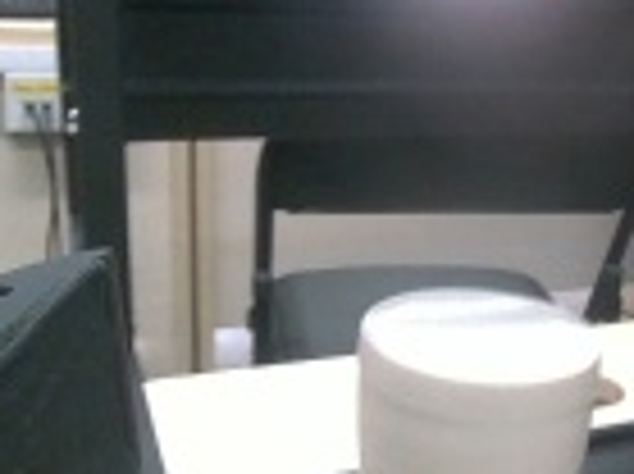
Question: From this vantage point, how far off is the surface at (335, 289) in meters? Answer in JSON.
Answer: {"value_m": 1.49}

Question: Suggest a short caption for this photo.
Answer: White container near a folding chair

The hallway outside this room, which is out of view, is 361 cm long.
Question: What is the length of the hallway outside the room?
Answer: The hallway is 361 cm long.

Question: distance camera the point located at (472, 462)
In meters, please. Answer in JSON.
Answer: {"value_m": 0.22}

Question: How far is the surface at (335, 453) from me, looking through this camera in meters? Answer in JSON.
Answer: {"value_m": 0.50}

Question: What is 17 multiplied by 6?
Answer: 102

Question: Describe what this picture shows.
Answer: A blurry indoor view shows a round white container in front of a pale surface, with a dark chair, a black frame and a wall outlet with cords behind it.

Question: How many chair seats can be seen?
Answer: One

